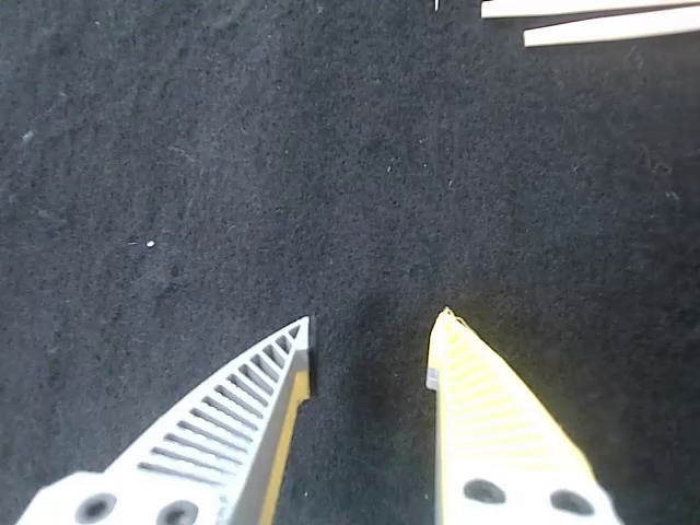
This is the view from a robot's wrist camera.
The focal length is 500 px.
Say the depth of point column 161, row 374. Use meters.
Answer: 0.154 meters
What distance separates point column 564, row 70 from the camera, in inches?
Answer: 5.4 inches
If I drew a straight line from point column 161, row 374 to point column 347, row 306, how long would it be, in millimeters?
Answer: 62 millimeters
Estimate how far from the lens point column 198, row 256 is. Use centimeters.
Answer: 15.5 centimeters
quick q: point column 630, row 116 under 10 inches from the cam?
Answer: yes
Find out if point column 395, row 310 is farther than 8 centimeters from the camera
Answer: yes
